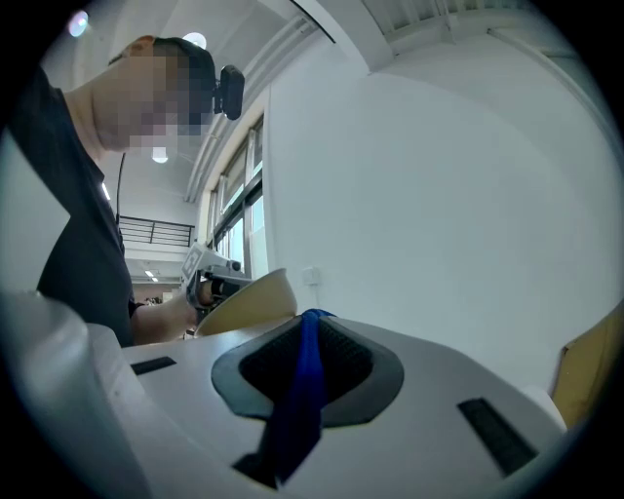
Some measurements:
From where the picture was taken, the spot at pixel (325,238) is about 2.4 feet away.
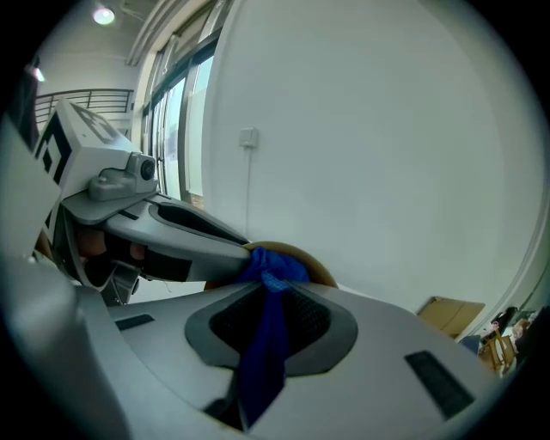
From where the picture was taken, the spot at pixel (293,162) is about 1.6 feet away.
